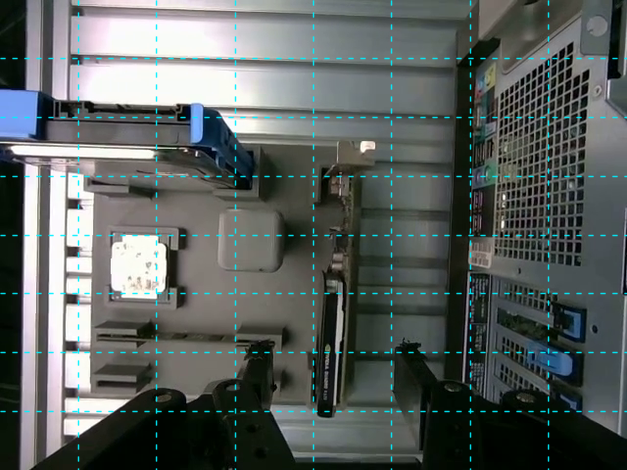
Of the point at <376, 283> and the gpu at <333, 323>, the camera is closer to the gpu at <333, 323>.
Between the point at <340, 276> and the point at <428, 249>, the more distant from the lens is the point at <428, 249>.
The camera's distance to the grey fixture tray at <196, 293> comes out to 12.4 in.
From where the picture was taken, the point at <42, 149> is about 6.6 in away.
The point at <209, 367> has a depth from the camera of 12.5 in.
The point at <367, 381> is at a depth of 12.8 in.
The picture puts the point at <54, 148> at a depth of 6.6 in.
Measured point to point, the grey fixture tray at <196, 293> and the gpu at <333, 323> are 5.2 in apart.
